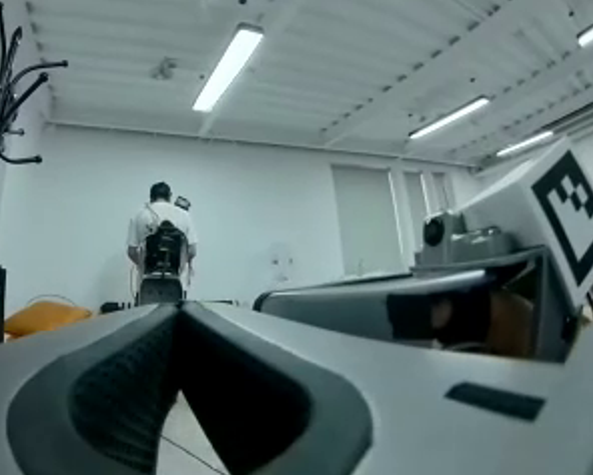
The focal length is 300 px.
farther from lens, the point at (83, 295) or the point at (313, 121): The point at (313, 121).
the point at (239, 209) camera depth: 3.7 meters.
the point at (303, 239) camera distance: 4.2 meters.
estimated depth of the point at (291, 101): 3.3 meters.
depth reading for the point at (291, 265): 4.0 meters.
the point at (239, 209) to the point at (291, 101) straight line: 1.4 meters.
